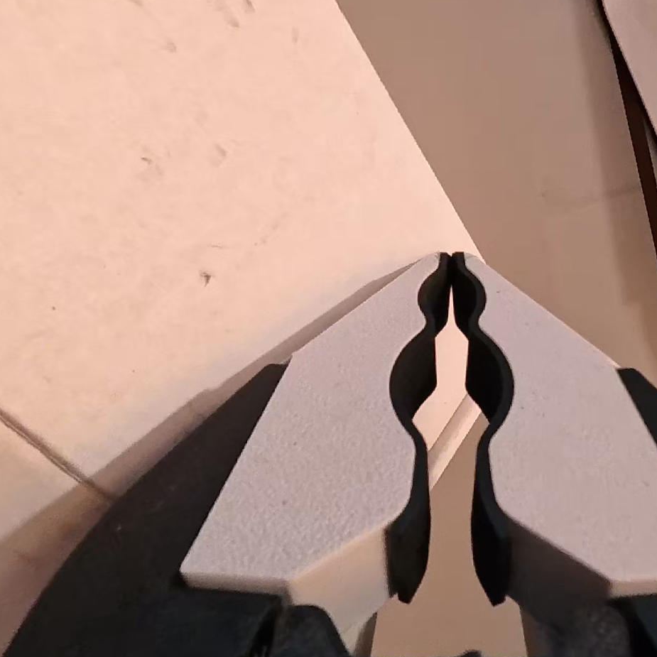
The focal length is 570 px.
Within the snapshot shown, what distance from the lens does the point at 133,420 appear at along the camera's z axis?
11.1 cm

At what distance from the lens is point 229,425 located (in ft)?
0.29

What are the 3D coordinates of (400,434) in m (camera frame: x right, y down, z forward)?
(0.011, 0.015, 0.082)

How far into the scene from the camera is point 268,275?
0.12 m

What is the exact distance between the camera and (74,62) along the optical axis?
0.10m

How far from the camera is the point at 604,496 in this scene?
6.8 cm

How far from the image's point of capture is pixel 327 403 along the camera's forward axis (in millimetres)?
89

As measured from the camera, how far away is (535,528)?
2.58 inches

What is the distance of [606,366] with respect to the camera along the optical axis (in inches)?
3.43

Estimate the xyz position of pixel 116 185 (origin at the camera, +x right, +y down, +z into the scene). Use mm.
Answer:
(-34, -25, 109)

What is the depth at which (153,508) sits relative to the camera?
0.257 ft

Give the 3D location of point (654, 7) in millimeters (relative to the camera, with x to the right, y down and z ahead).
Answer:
(207, -203, 319)
